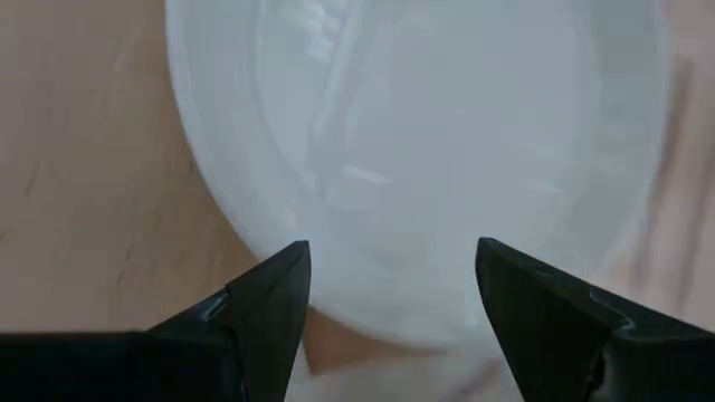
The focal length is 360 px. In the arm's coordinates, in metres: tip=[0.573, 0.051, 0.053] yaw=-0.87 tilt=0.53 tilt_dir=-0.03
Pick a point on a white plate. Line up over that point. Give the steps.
White plate: pixel (410, 126)
Spot straight below the gripper: (340, 247)
Error right in the image ~ 0.033 m
Error up in the image ~ 0.053 m
Image right, in the arm's axes = (cos(yaw), sin(yaw)) = (cos(-0.87), sin(-0.87)) = (0.645, -0.764)
Image up, in the arm's axes = (-sin(yaw), cos(yaw)) = (0.764, 0.645)
Move = error right * image right + error up * image up = 0.033 * (0.645, -0.764) + 0.053 * (0.764, 0.645) = (0.062, 0.009) m
Goal = tip + move = (0.573, 0.051) + (0.062, 0.009) = (0.635, 0.060) m
Distance to move = sqrt(0.062**2 + 0.009**2) = 0.063 m
Lined up before the move (within 0.02 m)? 0.063 >= 0.02, so no
